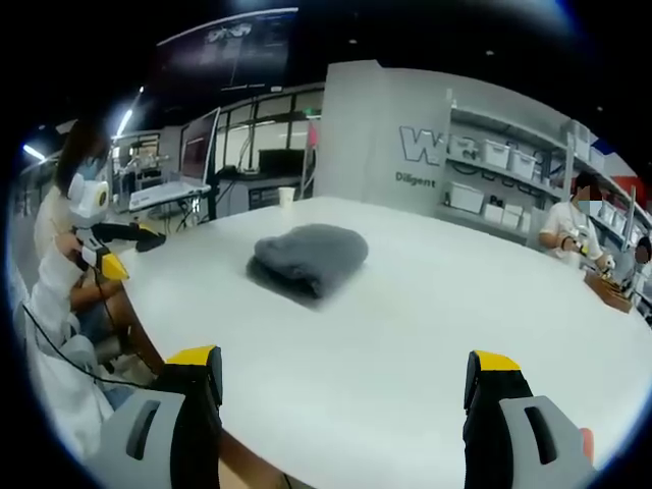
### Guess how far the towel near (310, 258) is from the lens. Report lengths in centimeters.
Estimated at 34.3 centimeters.

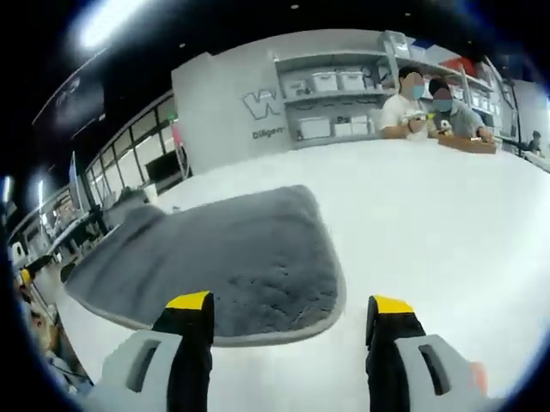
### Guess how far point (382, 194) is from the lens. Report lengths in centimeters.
Estimated at 28.4 centimeters.

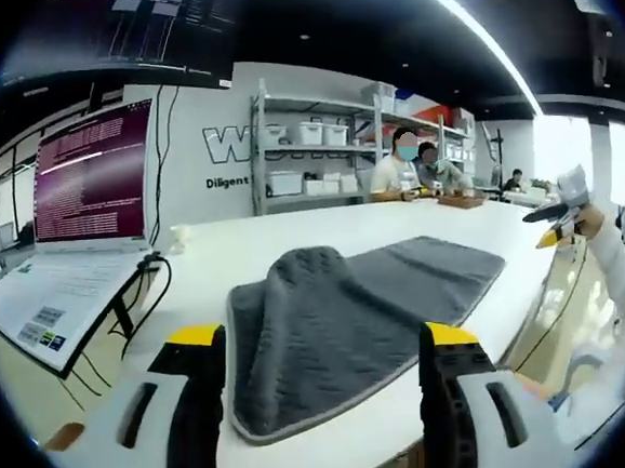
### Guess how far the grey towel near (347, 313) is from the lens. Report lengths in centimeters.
Estimated at 34.6 centimeters.

